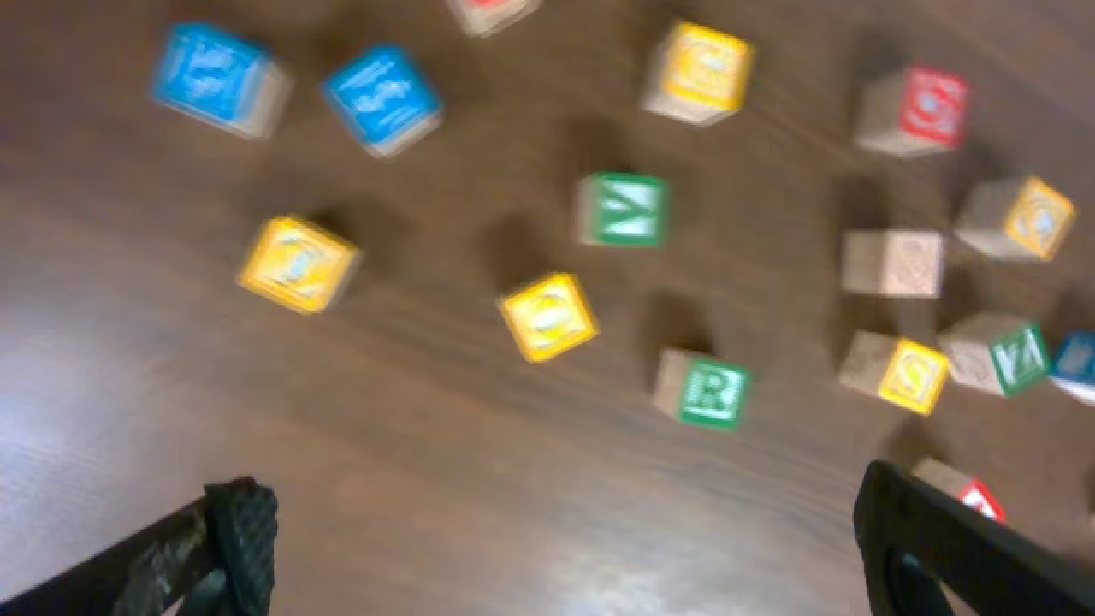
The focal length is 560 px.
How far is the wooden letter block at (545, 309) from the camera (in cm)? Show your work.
Physical span ≈ 3.1 cm
Edges: (533, 285), (565, 349)
Span in the image = √((565 − 533)² + (349 − 285)²) = 72 px
Distance from the camera = focal length × physical span / span in the image = 560 × 3.1 / 72 = 24.1 cm
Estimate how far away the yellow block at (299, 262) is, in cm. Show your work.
Physical span ≈ 3.3 cm
Edges: (280, 301), (317, 227)
Span in the image = √((317 − 280)² + (301 − 227)²) = 83 px
Distance from the camera = focal length × physical span / span in the image = 560 × 3.3 / 83 = 22.3 cm
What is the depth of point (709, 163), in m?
0.277
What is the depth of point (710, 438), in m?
0.294
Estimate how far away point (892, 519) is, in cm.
8.3
